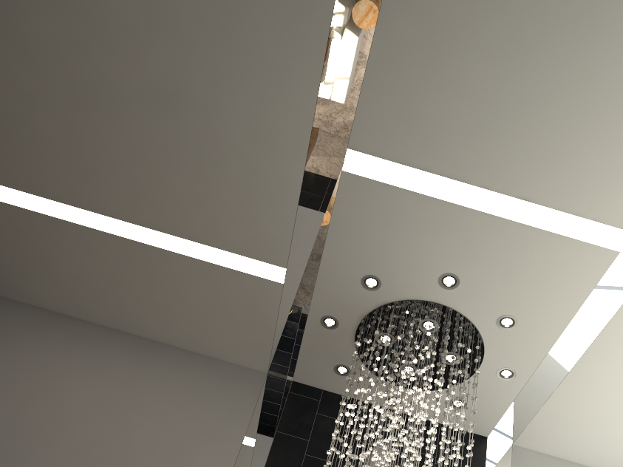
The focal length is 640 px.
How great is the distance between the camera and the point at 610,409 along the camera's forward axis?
20.5 feet

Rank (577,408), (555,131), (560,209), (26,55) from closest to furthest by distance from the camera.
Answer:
(555,131) → (560,209) → (26,55) → (577,408)

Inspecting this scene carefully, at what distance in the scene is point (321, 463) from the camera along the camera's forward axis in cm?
633

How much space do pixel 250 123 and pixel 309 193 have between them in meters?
0.72

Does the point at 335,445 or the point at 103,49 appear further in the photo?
the point at 335,445

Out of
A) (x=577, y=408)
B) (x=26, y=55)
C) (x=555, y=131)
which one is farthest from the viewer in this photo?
(x=577, y=408)

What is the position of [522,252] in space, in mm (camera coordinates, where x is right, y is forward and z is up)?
(1768, 5420, -156)

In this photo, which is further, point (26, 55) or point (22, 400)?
point (22, 400)

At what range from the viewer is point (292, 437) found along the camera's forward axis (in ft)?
21.4

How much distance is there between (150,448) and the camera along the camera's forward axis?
20.2 ft

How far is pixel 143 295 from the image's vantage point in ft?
22.4

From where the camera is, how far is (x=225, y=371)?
7.07 meters

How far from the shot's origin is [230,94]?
523cm

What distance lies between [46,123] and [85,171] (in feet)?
1.55

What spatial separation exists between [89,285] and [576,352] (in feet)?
16.5

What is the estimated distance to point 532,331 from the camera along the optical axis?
5889 mm

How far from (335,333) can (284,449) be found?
4.38ft

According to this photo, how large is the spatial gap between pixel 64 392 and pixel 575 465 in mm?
5697

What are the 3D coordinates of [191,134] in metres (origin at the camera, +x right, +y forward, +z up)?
(-0.97, 5.52, 0.77)

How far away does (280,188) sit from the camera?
221 inches

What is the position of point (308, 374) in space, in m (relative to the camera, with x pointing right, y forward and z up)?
(-0.04, 6.99, -1.54)

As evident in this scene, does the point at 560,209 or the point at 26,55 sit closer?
the point at 560,209

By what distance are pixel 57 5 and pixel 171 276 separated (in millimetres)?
2492
